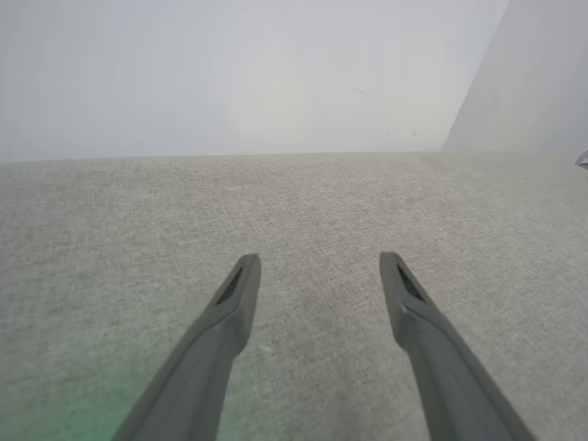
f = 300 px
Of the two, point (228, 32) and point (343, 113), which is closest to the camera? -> point (228, 32)
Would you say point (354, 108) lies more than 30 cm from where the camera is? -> yep
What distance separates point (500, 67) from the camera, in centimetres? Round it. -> 49
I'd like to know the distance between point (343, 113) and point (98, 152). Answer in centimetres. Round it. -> 30
